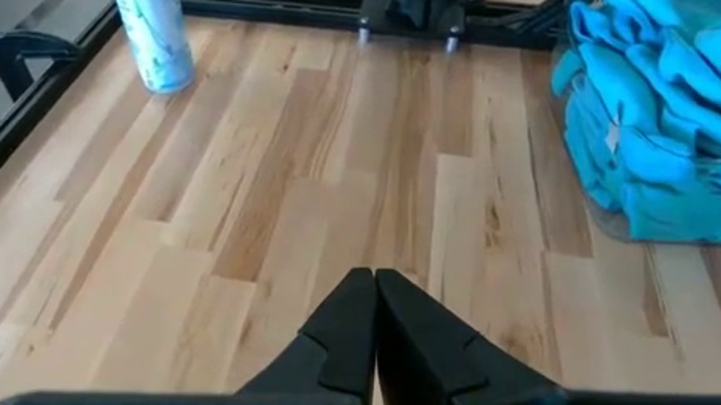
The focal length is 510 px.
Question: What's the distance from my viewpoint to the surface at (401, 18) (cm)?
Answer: 62.4

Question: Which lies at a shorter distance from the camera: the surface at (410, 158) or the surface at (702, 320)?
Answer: surface at (702, 320)

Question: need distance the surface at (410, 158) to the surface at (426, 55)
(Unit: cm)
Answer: 18.1

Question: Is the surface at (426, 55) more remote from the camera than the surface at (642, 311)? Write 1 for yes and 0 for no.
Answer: 1

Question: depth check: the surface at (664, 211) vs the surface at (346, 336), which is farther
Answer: surface at (664, 211)

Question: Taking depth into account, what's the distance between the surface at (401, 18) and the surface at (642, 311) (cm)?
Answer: 41.6

